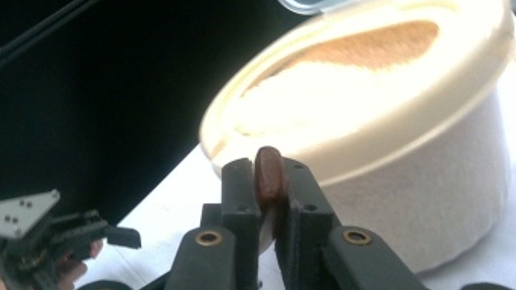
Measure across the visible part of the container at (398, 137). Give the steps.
Real size ≈ 19.1 cm
Opposite edges: (276, 39), (504, 150)
Apparent size = sqrt((504 - 276)^2 + (150 - 39)^2) = 254 px
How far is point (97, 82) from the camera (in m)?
1.132
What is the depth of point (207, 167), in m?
0.543
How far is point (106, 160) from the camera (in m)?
1.179
